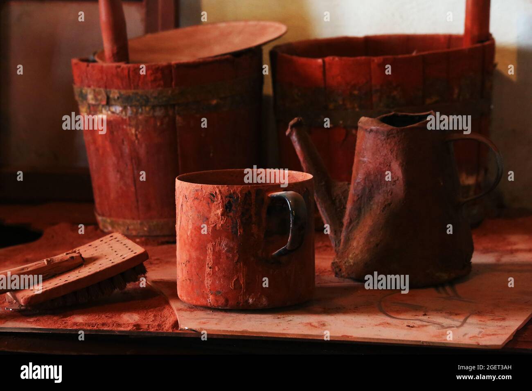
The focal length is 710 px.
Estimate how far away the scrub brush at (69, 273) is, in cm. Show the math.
Edge pixels: (6, 301), (147, 252)
Real size across the line of sight: about 35.0 cm
Size in the image = sqrt((147 - 6)^2 + (301 - 252)^2) = 149 px
Depth = focal length * real size / size in the image = 710 * 35.0 / 149 = 166.8 cm
